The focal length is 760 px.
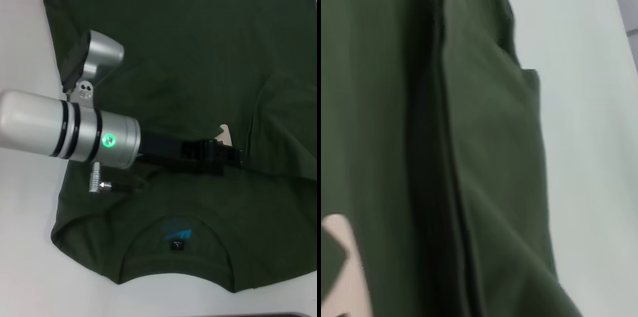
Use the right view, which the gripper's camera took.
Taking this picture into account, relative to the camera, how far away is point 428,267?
259 millimetres

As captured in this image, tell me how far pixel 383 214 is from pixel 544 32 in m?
0.249

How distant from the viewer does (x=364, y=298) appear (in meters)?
0.223

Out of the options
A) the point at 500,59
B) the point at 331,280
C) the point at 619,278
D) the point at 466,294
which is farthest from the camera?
the point at 619,278

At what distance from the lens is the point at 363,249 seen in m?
0.229

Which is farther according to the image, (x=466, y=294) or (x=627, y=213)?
(x=627, y=213)

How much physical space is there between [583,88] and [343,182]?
30.3 cm

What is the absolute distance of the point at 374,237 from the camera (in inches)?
9.32

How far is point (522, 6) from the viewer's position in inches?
17.33

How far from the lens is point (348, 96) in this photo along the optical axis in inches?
9.72

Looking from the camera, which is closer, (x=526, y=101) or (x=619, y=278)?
(x=526, y=101)

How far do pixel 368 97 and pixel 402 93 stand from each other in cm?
1.8

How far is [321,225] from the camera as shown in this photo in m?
0.215

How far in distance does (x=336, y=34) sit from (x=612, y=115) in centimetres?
33.8

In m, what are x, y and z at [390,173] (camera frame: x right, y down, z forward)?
(-0.030, 0.005, 0.255)

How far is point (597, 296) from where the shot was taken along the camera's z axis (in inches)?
16.53

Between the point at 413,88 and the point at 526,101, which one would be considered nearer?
the point at 413,88

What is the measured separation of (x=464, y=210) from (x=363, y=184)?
44 mm

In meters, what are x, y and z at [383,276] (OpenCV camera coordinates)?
(-0.030, 0.036, 0.235)

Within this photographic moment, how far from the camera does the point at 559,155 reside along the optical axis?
1.407 ft

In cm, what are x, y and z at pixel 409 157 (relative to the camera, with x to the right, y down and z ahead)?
(-2.4, 0.0, 26.5)

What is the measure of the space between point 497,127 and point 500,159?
0.014m

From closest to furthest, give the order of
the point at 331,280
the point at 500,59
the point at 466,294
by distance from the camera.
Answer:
the point at 331,280 < the point at 466,294 < the point at 500,59
